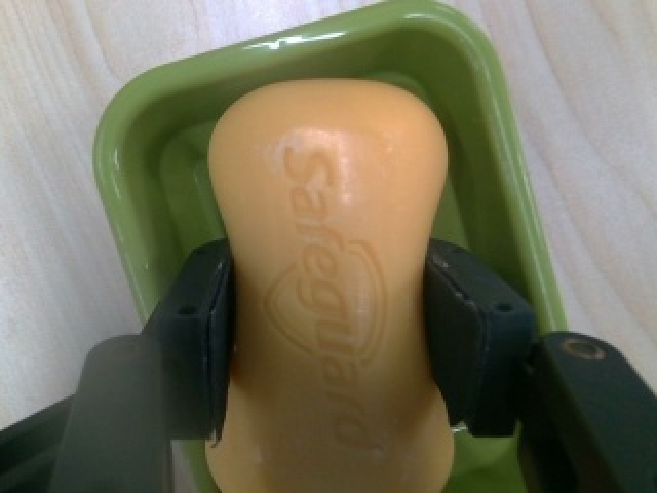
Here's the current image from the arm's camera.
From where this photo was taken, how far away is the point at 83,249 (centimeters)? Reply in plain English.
The point at 83,249 appears at a camera distance of 12.5 centimeters.

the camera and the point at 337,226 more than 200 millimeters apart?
no

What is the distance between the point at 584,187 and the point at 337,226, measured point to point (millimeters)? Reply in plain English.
The point at 584,187 and the point at 337,226 sit about 103 millimeters from each other.

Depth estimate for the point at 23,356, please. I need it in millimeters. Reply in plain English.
Relative to the camera, the point at 23,356 sits at a depth of 125 millimeters.

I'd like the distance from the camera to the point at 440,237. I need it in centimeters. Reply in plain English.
The depth of the point at 440,237 is 12.6 centimeters.

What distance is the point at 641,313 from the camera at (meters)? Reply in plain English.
Measured from the camera, the point at 641,313 is 0.149 meters away.

